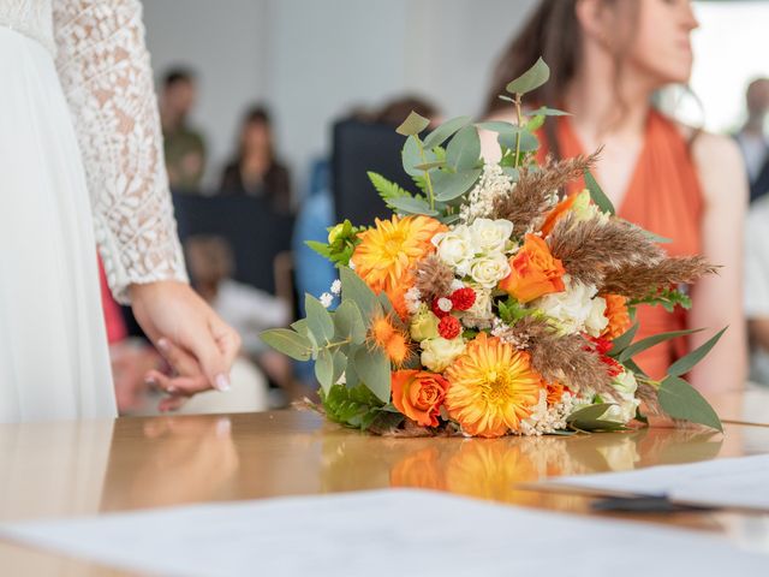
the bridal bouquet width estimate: 0.42 m
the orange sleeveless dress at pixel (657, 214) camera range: 3.03 m
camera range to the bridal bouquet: 1.91 m
